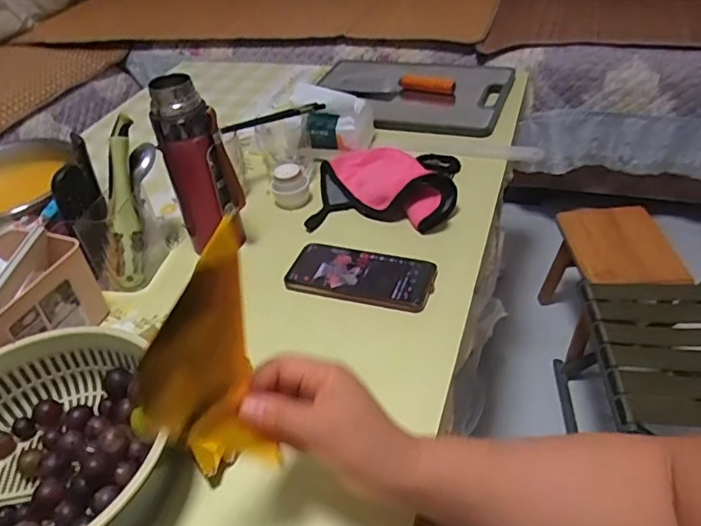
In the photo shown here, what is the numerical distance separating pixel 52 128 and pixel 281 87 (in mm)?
748

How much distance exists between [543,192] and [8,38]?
5.794 ft

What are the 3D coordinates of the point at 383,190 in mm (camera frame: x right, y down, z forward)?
(43, -95, 728)

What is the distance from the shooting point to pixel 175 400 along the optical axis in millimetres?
347

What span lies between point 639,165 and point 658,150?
0.051 metres

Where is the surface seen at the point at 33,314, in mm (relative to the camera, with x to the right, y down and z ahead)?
(-312, 51, 548)

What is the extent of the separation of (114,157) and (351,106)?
0.337m

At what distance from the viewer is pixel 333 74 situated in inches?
46.20

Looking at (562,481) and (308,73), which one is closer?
(562,481)

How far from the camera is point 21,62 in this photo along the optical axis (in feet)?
5.740

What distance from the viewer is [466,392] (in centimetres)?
94.0

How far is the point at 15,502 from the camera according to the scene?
46.5cm

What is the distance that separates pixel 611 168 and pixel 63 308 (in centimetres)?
126.4

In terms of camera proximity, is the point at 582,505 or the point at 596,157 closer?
the point at 582,505

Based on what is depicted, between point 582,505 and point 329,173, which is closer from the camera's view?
point 582,505

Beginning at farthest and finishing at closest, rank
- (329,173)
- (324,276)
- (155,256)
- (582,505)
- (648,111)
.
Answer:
(648,111), (329,173), (155,256), (324,276), (582,505)

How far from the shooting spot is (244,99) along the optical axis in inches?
43.58

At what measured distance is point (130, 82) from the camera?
5.570 feet

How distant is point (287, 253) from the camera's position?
72.6 cm

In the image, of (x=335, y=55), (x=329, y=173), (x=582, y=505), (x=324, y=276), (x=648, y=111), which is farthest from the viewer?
(x=335, y=55)

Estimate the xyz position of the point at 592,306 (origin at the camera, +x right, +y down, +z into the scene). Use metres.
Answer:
(0.383, 0.068, 0.873)

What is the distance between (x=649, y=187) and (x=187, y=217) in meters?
1.199

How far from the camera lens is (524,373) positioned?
118.9 centimetres
